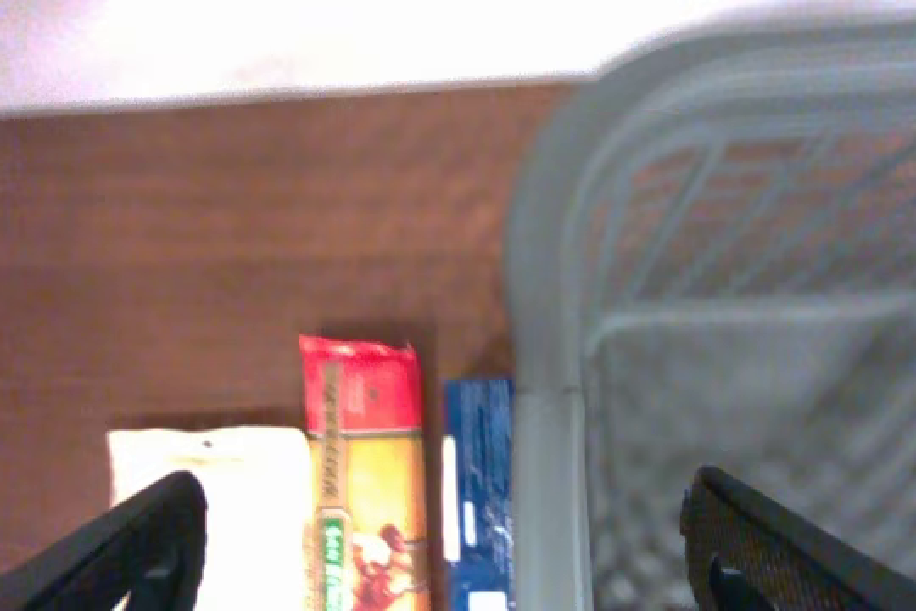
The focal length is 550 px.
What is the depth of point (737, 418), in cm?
37.7
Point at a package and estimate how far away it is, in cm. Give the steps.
Location: (365, 545)
Endpoints: (312, 474), (422, 472)
Span in pixels = √((422 − 312)² + (474 − 472)²) = 110 px
True span ≈ 8.0 cm
Depth = focal length × true span ÷ span in pixels = 550 × 8.0 ÷ 110 = 40.0 cm
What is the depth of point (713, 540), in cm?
8.9
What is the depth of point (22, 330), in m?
0.471
